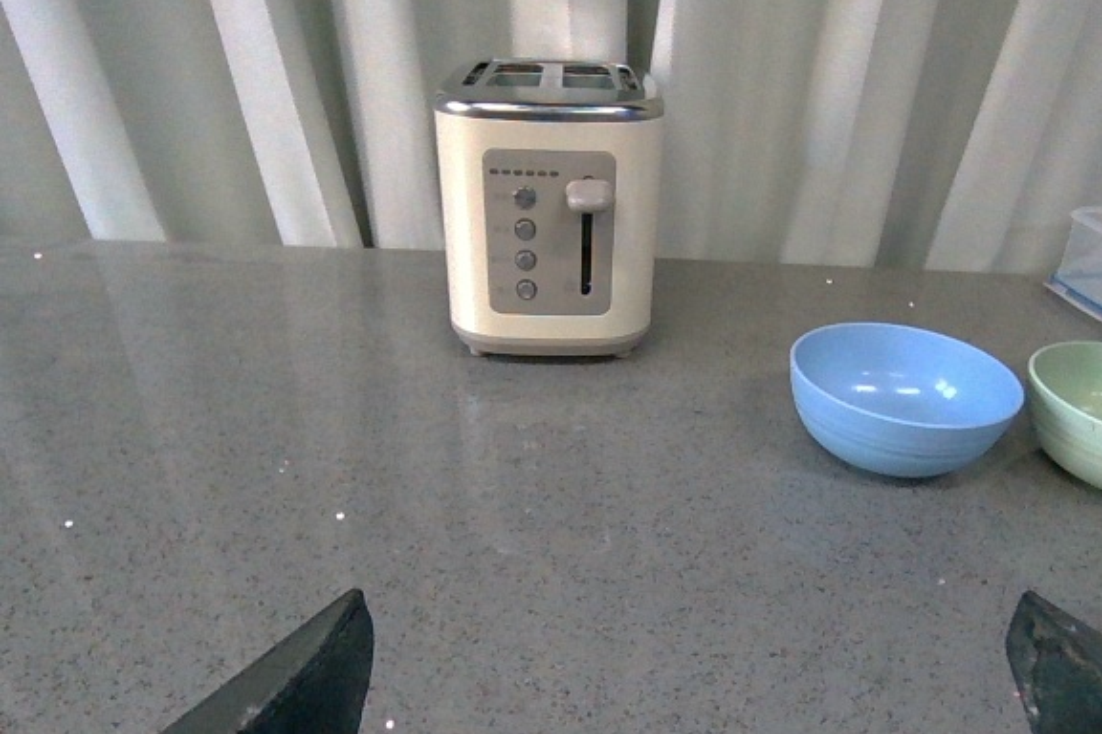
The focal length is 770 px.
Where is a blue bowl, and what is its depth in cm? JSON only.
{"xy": [903, 400], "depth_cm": 50.8}
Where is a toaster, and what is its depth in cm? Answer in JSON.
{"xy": [550, 146], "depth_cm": 48.0}
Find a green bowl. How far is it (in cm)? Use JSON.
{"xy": [1095, 423], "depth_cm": 42.0}
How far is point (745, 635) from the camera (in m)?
0.35
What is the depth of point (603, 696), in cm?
31.4
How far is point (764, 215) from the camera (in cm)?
77.6
